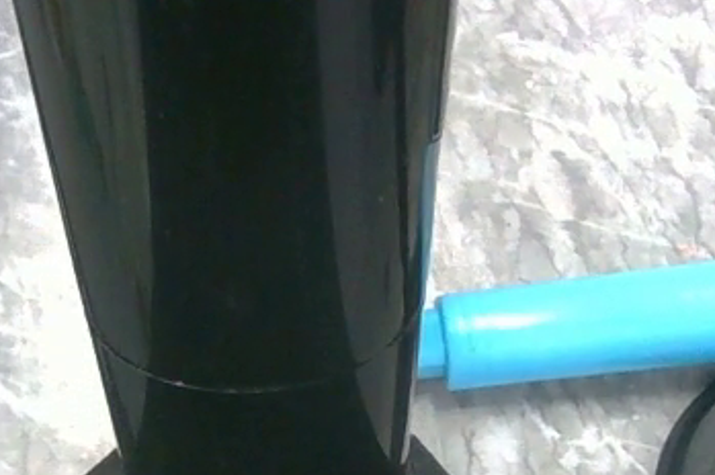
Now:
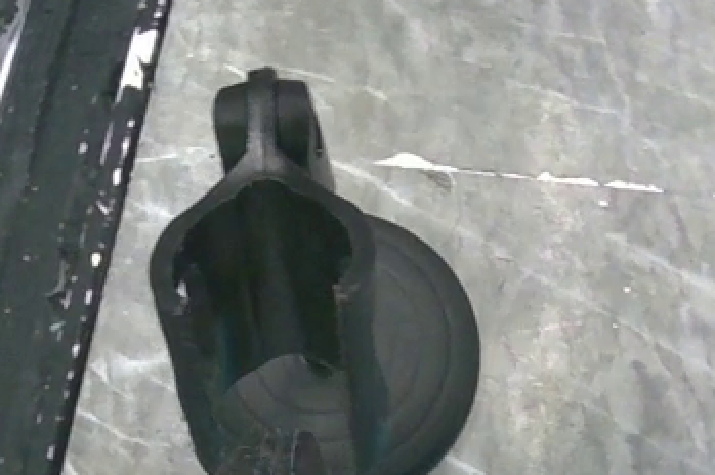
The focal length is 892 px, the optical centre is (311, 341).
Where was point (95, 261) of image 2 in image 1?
out of view
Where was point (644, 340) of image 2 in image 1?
[557, 129]
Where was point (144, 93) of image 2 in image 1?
out of view
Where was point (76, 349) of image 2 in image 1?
out of view
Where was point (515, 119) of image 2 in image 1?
out of view
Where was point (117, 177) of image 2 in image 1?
out of view
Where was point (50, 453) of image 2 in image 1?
out of view
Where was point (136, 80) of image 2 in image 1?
out of view
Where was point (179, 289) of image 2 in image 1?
moved
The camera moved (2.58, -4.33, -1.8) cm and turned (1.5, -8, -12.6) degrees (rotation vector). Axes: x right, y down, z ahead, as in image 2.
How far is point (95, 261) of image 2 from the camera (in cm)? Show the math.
Same point in image 1: out of view, so can't triangulate
Depth by eye ~ 36.5 cm
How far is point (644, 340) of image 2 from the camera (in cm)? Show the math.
Same point in image 1: (557, 129)
Lens distortion: small
Corrected for the turn = (557, 129) rotated by (-1.5, 8, 12.6) degrees = (735, 218)
Parallax in y = 218 - 340 = -122 px
Pixels from centre = 218 - 341 = -123 px
Depth = (focal length * move down - pixels from centre * move ahead) / parallax = (892 * (-4.33) - (-123) * (-1.8)) / (-122) = (-3862.36 - 221.4) / (-122) = -4083.76 / (-122) = 33.5 cm
